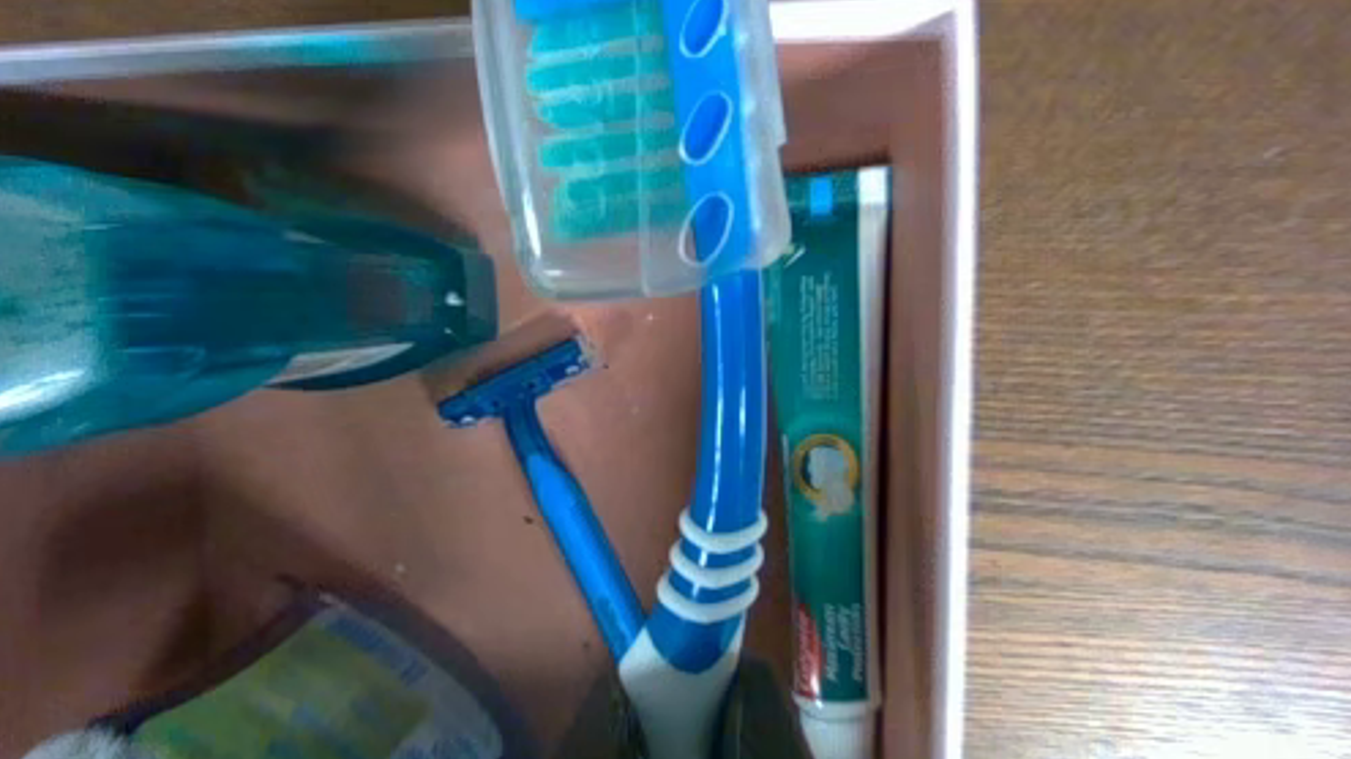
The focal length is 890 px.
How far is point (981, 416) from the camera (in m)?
0.219
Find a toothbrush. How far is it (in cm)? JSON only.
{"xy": [626, 39], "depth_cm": 9.5}
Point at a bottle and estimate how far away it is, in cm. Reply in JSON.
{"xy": [36, 304], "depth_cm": 10.5}
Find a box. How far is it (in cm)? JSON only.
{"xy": [72, 569], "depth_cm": 20.6}
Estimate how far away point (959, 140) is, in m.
0.129
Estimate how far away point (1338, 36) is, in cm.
20.0
